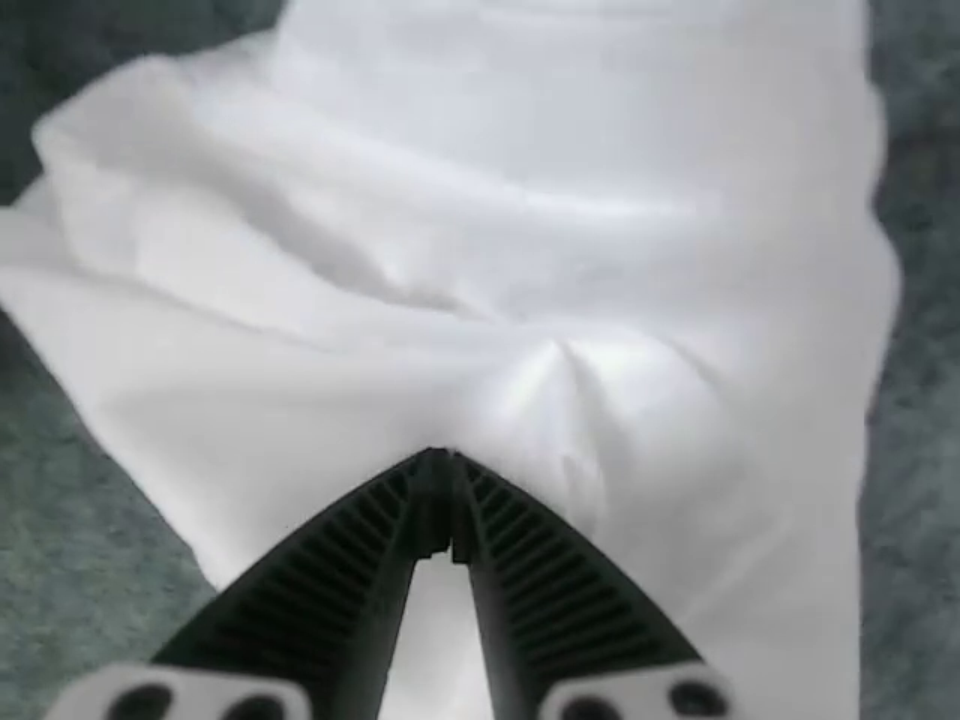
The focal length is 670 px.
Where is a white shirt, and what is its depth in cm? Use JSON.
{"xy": [570, 227], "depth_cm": 10.5}
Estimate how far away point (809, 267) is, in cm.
10.8
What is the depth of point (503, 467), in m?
0.120
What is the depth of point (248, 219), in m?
0.105
